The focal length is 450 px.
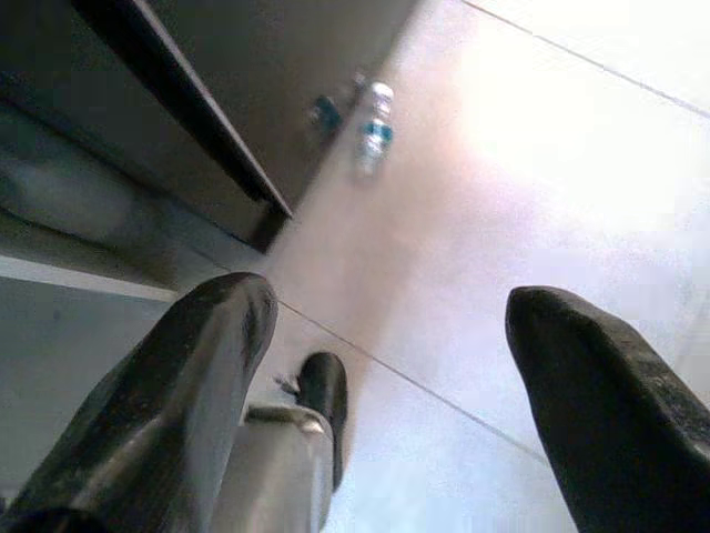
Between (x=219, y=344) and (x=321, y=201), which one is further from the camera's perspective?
(x=321, y=201)

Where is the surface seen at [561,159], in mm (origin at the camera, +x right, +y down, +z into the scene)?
(313, -155, 682)

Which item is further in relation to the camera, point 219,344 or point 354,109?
point 354,109

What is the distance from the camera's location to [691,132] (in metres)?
0.672

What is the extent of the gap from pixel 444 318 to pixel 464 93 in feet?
1.146

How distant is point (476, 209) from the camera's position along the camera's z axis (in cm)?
67.4

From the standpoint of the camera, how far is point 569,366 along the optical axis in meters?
0.076

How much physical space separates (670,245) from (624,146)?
0.536ft

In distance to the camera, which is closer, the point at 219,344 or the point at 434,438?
the point at 219,344

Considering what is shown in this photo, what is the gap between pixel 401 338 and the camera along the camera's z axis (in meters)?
0.656

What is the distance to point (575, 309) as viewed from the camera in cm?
8.1

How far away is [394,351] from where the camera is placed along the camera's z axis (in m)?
0.654

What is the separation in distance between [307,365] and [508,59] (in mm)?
565

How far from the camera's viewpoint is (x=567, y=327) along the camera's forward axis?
0.078 m

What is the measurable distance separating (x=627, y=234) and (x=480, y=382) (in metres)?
0.308

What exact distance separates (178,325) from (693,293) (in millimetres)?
770

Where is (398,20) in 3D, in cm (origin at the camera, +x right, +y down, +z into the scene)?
(6.7, -37.8, 70.4)

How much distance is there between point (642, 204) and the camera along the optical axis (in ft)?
2.182

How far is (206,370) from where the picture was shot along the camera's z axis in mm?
65

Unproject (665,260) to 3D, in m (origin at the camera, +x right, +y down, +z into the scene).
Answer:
(0.451, -0.001, 0.652)

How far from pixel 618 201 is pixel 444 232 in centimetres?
26.4
